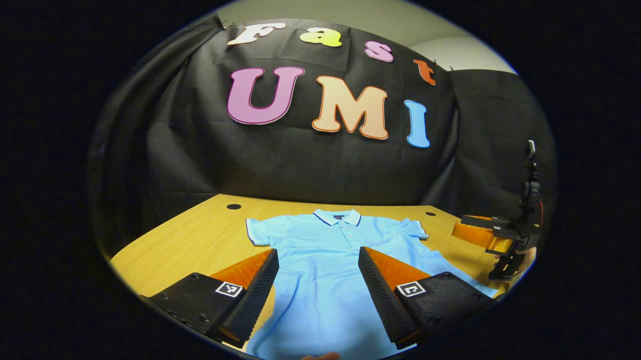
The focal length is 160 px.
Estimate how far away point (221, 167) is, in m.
0.570
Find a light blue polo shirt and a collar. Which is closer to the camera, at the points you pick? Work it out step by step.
Light blue polo shirt: pixel (332, 298), depth ≈ 17.2 cm
Collar: pixel (326, 215), depth ≈ 49.9 cm
Comparison: 17.2 < 49.9
Answer: light blue polo shirt
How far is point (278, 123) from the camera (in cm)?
55.7
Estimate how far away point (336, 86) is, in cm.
54.0
